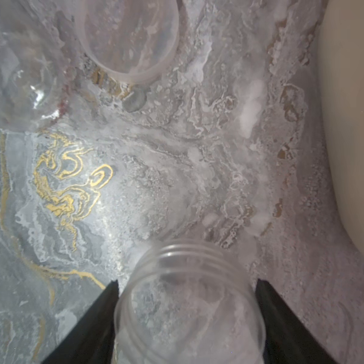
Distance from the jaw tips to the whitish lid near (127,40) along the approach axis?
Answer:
~3.0 inches.
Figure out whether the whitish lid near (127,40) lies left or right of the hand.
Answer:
Left.
